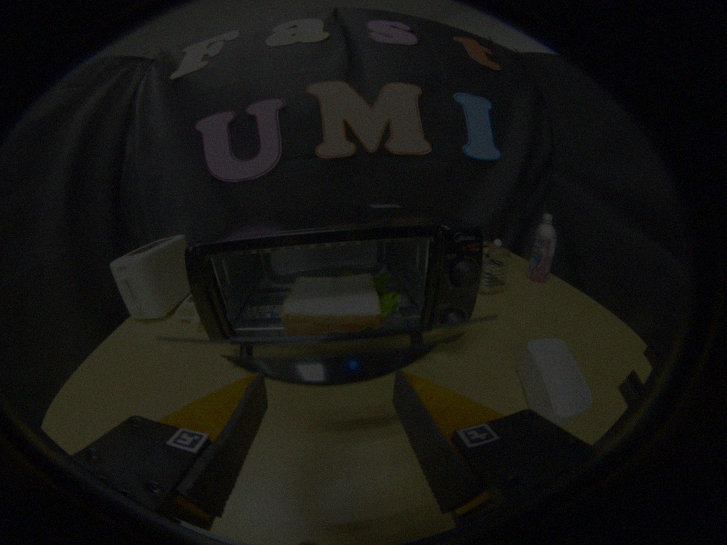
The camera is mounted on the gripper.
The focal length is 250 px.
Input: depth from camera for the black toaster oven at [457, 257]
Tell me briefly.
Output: The camera is 278 millimeters from the black toaster oven at [457, 257].
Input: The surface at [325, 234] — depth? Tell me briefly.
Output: About 247 millimeters from the camera.
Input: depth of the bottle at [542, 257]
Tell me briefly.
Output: Looks like 519 millimeters.
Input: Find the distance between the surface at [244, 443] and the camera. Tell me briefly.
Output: Its depth is about 77 millimeters.
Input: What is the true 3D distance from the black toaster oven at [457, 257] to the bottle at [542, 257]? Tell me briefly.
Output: They're about 431 millimeters apart.
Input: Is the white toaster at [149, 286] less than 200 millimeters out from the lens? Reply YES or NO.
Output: NO
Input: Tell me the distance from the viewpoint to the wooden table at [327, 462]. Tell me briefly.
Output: Its depth is about 176 millimeters.
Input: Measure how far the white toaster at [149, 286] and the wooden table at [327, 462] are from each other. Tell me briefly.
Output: Estimated: 500 millimeters.
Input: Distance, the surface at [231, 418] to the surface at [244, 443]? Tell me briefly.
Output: 18 millimeters
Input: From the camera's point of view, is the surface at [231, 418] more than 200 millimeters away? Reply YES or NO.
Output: NO
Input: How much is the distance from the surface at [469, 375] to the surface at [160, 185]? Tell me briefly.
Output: I get 1007 millimeters.
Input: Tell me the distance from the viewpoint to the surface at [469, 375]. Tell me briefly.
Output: That's 293 millimeters.
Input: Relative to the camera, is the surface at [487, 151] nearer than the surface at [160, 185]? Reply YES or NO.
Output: NO
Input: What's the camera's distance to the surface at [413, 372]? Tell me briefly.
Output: Roughly 308 millimeters from the viewpoint.
